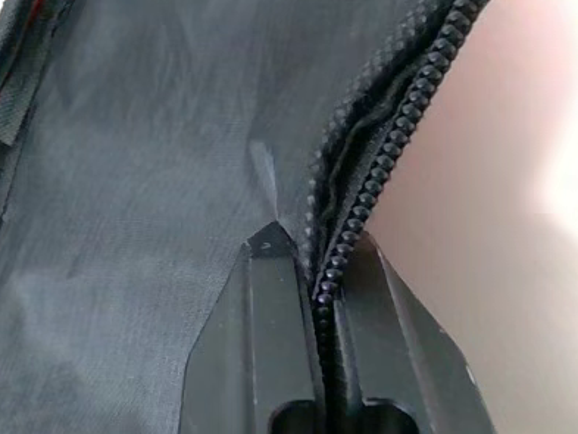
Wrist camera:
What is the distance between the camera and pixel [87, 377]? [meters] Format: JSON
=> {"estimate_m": 0.112}
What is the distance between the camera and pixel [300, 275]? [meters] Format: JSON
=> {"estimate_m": 0.073}
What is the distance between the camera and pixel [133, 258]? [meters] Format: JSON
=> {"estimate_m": 0.116}
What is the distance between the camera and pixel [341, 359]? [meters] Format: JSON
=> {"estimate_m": 0.067}
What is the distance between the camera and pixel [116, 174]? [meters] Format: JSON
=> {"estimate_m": 0.127}
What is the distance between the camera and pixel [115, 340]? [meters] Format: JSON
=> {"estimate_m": 0.111}
